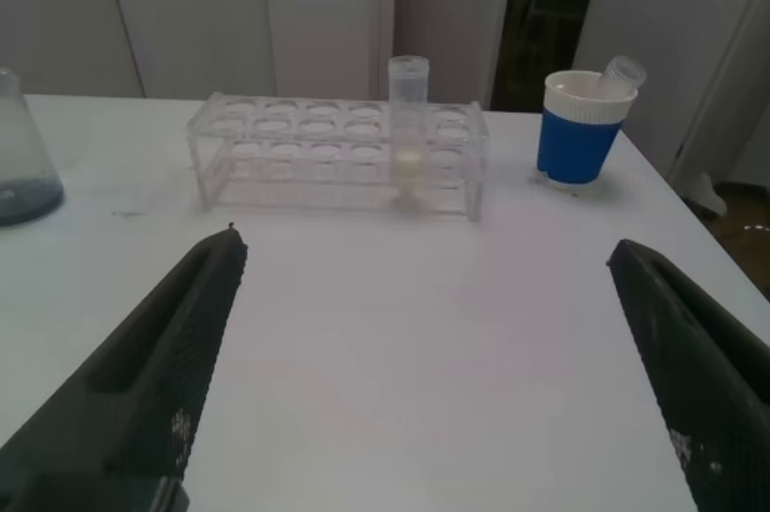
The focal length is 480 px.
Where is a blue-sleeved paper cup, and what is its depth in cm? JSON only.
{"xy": [584, 117], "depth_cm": 40.5}
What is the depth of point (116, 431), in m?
0.069
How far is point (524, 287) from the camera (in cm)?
34.9
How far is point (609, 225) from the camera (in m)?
0.413
